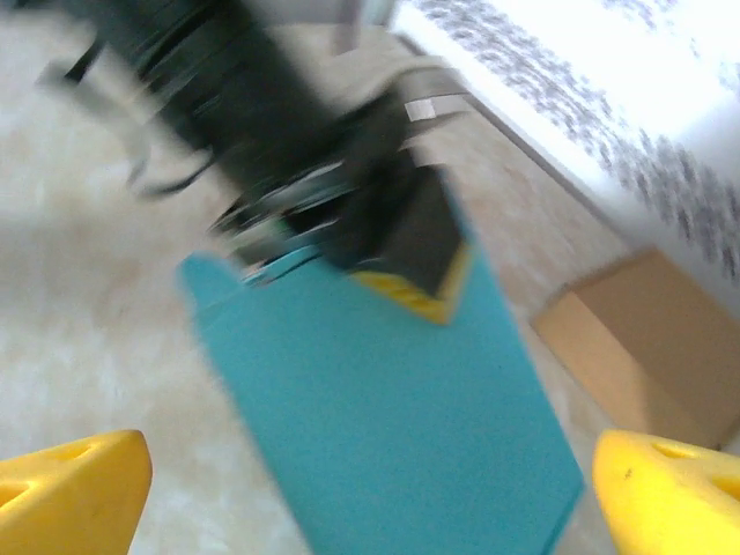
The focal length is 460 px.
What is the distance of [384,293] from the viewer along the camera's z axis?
185mm

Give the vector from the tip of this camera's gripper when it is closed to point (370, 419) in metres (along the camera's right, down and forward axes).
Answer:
(-0.001, 0.016, 0.078)

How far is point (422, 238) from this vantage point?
18.0 centimetres

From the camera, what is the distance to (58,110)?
38.7 cm

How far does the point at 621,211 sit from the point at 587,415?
0.309 metres

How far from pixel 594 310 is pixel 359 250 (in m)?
0.264

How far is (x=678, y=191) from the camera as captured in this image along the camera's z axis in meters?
0.500

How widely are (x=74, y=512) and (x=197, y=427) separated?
0.202 meters

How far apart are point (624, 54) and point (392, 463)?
543 millimetres

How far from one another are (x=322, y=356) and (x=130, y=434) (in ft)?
0.268

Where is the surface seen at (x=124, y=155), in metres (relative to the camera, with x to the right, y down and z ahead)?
(-0.205, -0.106, 0.377)

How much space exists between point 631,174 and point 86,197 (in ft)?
1.842

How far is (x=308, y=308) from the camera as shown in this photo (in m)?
0.164

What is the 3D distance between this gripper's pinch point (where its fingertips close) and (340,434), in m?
0.072

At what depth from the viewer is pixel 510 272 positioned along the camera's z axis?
434 millimetres

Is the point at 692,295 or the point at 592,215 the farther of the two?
the point at 592,215

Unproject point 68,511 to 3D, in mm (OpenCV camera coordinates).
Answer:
(-47, 35, 70)

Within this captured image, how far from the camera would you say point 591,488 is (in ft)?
1.029

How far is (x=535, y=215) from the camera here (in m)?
0.510

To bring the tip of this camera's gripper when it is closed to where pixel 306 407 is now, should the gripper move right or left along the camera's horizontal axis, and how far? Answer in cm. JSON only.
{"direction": "left", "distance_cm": 2.2}

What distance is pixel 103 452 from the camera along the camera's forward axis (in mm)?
79

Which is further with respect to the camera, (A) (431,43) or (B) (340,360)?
(A) (431,43)

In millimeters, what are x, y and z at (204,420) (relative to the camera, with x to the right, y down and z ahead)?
(-97, 80, 264)

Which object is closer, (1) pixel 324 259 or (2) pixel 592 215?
(1) pixel 324 259

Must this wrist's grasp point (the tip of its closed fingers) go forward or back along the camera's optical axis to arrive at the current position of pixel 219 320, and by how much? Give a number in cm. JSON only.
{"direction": "forward", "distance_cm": 4.8}

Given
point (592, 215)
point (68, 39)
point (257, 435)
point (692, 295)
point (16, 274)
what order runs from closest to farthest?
1. point (257, 435)
2. point (16, 274)
3. point (692, 295)
4. point (68, 39)
5. point (592, 215)

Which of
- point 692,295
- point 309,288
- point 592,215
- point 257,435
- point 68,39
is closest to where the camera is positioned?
point 257,435
